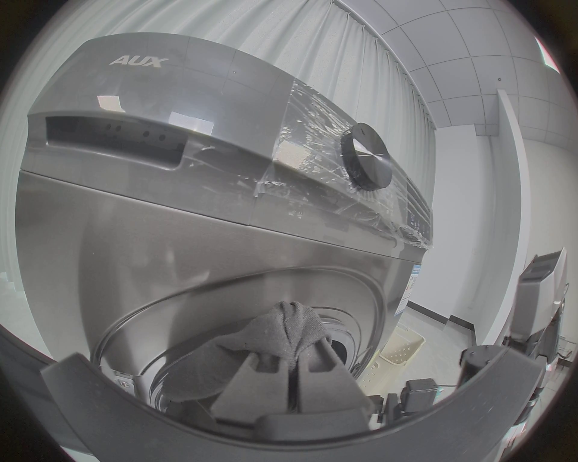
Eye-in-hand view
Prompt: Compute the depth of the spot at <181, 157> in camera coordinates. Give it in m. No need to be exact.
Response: 0.07

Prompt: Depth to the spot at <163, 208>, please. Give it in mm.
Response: 68

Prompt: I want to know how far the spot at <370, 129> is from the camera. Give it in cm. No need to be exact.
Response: 12

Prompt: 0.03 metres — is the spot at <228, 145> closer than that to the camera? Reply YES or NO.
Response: NO

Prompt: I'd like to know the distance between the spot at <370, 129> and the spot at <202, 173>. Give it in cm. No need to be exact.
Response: 14

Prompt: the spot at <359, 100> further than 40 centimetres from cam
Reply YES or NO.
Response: YES

